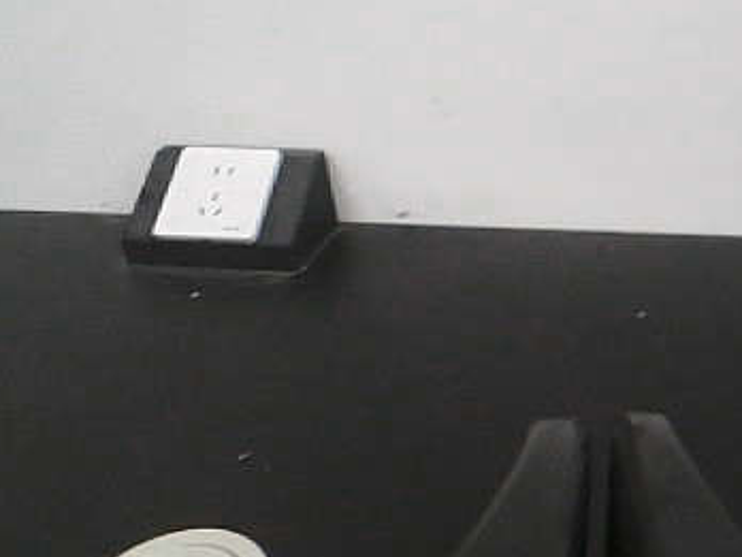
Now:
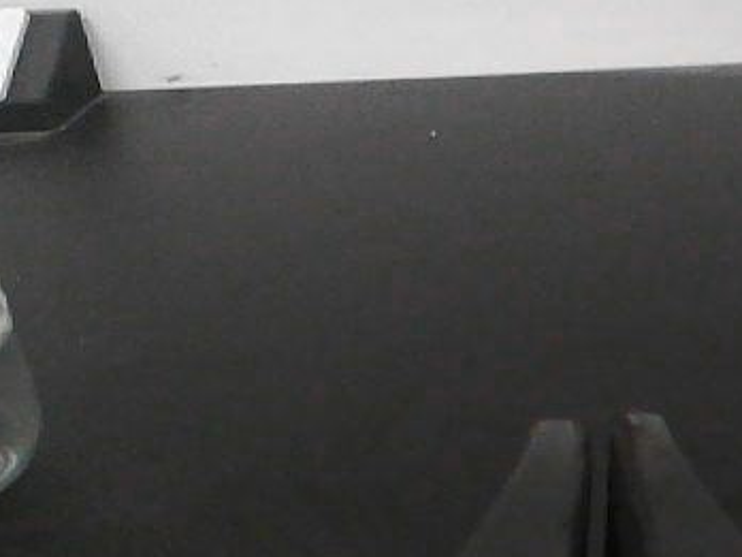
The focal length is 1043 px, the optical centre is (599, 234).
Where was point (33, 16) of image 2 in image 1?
[285, 156]
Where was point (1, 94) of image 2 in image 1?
[254, 236]
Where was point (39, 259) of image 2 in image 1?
[285, 441]
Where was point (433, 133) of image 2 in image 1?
[643, 314]
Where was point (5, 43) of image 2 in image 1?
[260, 184]
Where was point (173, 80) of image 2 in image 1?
[403, 215]
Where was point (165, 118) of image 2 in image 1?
[394, 265]
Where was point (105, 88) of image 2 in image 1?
[341, 220]
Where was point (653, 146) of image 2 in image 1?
out of view
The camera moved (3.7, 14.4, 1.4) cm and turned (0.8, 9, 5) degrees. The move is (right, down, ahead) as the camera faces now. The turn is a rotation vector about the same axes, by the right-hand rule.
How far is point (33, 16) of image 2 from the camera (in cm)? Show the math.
Same point in image 1: (285, 156)
Lens distortion: small
With the camera's turn undone = (285, 156) rotated by (-0.8, -9, -5) degrees = (91, 203)
Disparity in y = 203 - 16 = 187 px
Pixels from centre = 203 - 234 = -31 px
Depth = (focal length × move down - pixels from centre × move ahead) / disparity = (1043 × 14.4 - (-31) × 1.4) / 187 = (15019.2 - (-43.4)) / 187 = 15062.6 / 187 = 80.5 cm
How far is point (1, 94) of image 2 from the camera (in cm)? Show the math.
Same point in image 1: (254, 236)
Lens distortion: small
With the camera's turn undone = (254, 236) rotated by (-0.8, -9, -5) degrees = (63, 291)
Disparity in y = 291 - 94 = 197 px
Pixels from centre = 291 - 234 = 57 px
Depth = (focal length × move down - pixels from centre × move ahead) / disparity = (1043 × 14.4 - 57 × 1.4) / 197 = (15019.2 - 79.8) / 197 = 14939.4 / 197 = 75.8 cm
